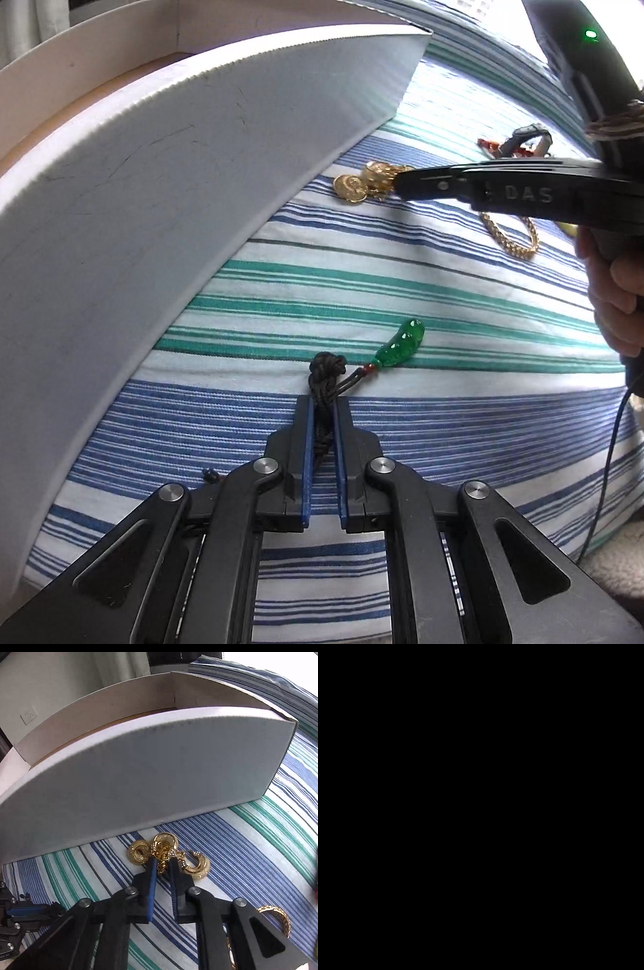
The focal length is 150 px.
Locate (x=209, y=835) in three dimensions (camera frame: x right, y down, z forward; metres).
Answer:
(0.044, 0.021, 0.123)

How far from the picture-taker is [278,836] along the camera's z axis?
10.8cm

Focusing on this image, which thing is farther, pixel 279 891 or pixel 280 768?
pixel 280 768

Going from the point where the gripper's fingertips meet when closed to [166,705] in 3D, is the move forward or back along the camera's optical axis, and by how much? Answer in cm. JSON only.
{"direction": "forward", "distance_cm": 16.9}

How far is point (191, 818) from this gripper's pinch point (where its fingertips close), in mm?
47

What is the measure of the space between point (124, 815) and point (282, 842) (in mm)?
146

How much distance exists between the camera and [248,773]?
101 millimetres

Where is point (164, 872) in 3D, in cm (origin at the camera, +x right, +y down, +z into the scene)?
(0.4, 4.9, 11.2)

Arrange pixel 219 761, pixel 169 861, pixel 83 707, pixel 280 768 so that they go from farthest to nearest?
pixel 83 707 → pixel 280 768 → pixel 169 861 → pixel 219 761

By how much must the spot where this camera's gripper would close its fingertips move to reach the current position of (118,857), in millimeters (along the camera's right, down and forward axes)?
(-40, -4, 0)

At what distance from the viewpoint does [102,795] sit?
9.1 centimetres

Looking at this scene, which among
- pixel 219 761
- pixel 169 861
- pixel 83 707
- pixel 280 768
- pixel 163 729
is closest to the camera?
pixel 163 729

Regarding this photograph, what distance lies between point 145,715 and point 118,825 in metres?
0.274

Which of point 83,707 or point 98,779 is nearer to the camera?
point 98,779

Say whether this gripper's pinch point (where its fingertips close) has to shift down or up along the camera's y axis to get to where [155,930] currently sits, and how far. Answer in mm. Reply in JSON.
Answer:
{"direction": "down", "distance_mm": 46}

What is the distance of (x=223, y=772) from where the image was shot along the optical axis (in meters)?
0.097

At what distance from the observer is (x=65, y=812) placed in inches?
3.70

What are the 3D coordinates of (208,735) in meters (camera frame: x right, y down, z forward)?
(0.026, -0.041, 0.070)

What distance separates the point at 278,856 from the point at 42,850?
0.245 m

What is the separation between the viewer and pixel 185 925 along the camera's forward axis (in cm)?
8.8

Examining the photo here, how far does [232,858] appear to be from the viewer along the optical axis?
0.357 ft

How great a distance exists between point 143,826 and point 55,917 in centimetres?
13.3

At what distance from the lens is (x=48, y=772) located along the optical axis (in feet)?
0.208

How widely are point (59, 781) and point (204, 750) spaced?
84 mm

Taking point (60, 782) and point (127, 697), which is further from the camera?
point (127, 697)

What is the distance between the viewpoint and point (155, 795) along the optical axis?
0.340 feet
